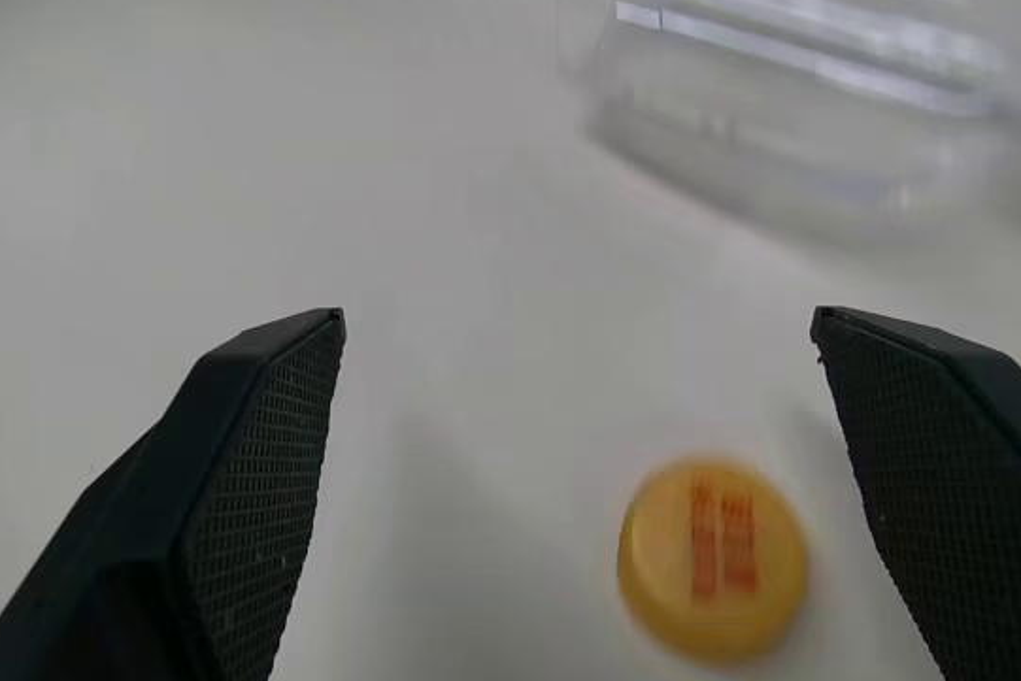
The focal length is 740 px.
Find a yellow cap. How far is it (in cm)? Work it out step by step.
Position in the image: (712, 551)
Edge pixels: (713, 461), (713, 661)
Span in pixels = 661 - 461 = 200 px
True span ≈ 3.2 cm
Depth = focal length * true span / span in pixels = 740 * 3.2 / 200 = 11.8 cm
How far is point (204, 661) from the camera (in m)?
0.060
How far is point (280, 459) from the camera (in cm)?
7.7
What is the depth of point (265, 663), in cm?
7.0
